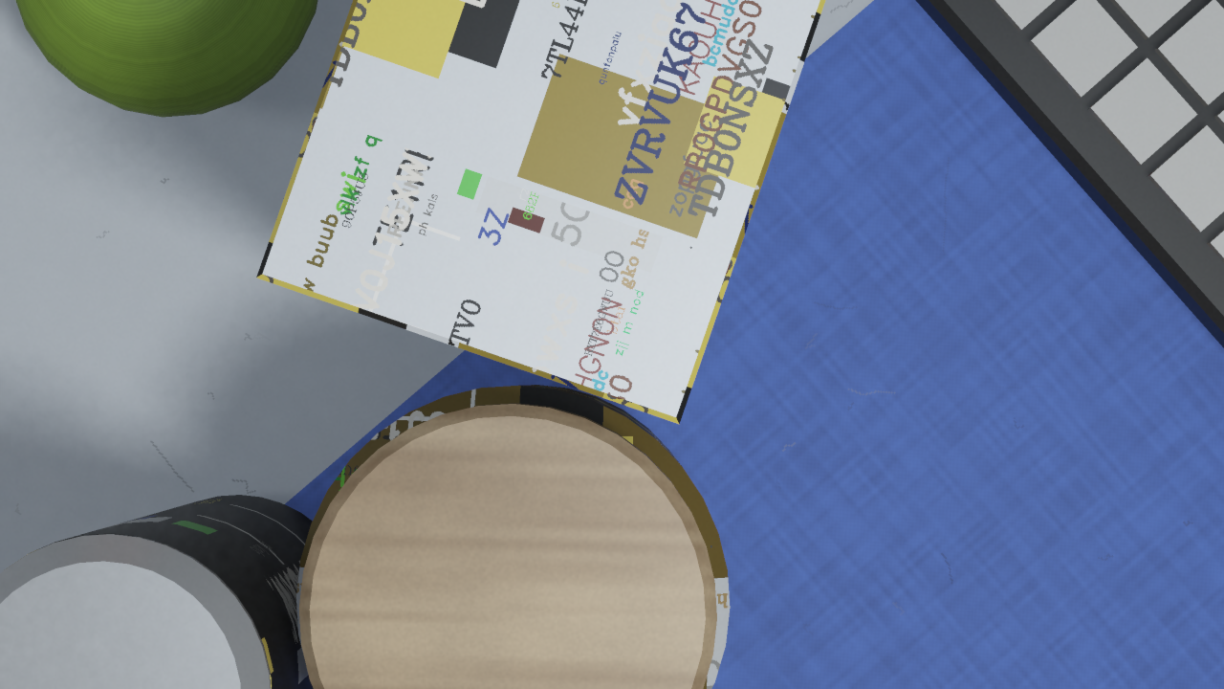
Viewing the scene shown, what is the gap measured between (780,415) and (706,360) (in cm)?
2.0

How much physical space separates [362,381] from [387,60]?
176 mm

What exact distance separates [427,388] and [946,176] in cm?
12.2

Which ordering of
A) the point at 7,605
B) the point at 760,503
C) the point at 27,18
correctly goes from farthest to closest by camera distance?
1. the point at 760,503
2. the point at 27,18
3. the point at 7,605

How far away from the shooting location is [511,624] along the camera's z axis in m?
0.371

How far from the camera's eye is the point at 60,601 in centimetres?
35.8

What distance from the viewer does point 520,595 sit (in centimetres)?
37.1

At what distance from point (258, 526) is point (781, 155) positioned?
143 mm

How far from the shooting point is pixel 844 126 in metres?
0.493

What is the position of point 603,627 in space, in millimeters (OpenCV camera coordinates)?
(-1, 46, 371)

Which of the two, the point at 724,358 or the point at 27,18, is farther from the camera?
the point at 724,358

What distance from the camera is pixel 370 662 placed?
0.371 metres

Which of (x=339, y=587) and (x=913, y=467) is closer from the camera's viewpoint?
(x=339, y=587)

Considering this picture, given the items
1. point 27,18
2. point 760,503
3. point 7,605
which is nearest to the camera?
point 7,605

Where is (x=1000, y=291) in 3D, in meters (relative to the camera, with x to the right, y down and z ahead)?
(0.085, -0.012, 0.493)

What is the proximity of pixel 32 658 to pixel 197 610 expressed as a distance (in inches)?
1.08

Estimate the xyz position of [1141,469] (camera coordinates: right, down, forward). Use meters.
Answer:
(0.116, 0.027, 0.492)

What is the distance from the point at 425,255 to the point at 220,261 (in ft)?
0.585

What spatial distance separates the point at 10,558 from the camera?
1.616ft

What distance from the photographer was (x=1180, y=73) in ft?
1.563

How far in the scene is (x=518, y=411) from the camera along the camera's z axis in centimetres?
37.2

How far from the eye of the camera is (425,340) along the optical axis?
49.3 cm
